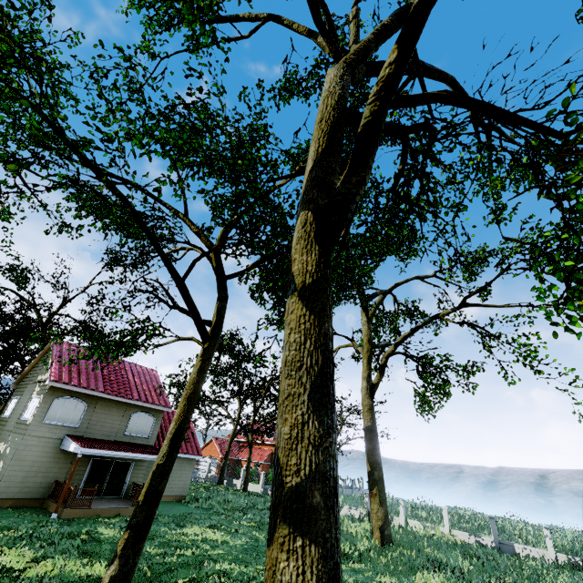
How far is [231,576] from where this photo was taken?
420 inches

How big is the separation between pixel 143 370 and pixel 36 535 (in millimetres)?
14826

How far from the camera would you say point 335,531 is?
3.29 metres

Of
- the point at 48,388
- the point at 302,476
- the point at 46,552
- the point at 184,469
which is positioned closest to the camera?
the point at 302,476

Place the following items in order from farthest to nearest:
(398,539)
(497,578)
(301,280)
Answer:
(398,539) > (497,578) > (301,280)

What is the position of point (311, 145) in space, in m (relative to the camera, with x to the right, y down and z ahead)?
(0.42, -3.01, 6.00)

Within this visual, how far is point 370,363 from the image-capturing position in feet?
76.1

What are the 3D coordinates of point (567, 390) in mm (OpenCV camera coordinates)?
(14948, 5361, 15812)

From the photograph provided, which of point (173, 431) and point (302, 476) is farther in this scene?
point (173, 431)

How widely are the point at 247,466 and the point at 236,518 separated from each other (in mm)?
13736

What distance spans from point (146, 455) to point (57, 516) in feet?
15.2

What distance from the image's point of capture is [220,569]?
1127 cm

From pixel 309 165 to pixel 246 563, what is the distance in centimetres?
1536

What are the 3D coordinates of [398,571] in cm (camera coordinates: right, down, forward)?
(475, 1243, 1294)

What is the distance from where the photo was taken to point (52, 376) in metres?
18.0

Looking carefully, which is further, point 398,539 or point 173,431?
point 398,539

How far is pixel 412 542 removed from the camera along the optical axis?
1830 centimetres

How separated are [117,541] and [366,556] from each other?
39.6 ft

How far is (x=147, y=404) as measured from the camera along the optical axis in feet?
71.5

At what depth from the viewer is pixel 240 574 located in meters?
11.2

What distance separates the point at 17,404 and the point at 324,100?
26.8m

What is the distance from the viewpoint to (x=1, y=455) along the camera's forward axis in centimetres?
1723

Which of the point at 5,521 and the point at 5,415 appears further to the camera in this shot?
the point at 5,415
